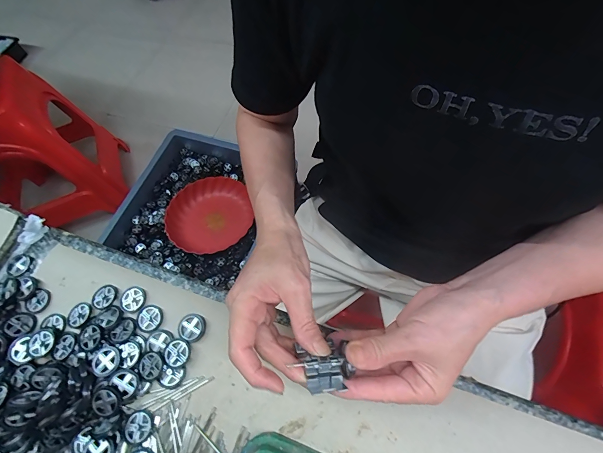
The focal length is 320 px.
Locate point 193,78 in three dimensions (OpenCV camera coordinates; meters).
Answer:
(-0.582, -0.793, 1.711)

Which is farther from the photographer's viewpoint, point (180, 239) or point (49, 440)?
point (180, 239)

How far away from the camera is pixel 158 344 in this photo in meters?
0.319

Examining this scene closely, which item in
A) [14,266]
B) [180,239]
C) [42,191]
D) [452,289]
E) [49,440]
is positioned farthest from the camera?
[42,191]

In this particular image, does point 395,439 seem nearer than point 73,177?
Yes

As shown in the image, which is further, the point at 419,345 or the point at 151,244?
the point at 151,244

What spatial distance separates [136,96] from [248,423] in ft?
5.397

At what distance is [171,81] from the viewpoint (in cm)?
160.6

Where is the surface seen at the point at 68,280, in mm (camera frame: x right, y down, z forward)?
(-268, 62, 366)

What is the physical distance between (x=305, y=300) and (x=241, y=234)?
0.608m

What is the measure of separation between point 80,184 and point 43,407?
997 millimetres

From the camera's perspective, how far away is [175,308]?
0.337 metres

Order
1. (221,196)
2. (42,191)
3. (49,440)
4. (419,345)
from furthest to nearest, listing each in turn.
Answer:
(42,191) → (221,196) → (49,440) → (419,345)

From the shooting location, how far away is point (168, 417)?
29.4cm

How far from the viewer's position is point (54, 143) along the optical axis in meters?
1.022

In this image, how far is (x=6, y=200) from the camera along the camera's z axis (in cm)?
112.7

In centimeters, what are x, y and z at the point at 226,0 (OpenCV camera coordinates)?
(-43.7, -132.2, 186.3)

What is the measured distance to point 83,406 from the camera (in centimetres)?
29.5

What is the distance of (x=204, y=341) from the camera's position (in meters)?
0.320

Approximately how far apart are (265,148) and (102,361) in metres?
0.271

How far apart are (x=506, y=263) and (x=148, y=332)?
1.137ft

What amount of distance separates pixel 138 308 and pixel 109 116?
138.1 centimetres

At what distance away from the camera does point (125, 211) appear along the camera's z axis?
0.851 metres
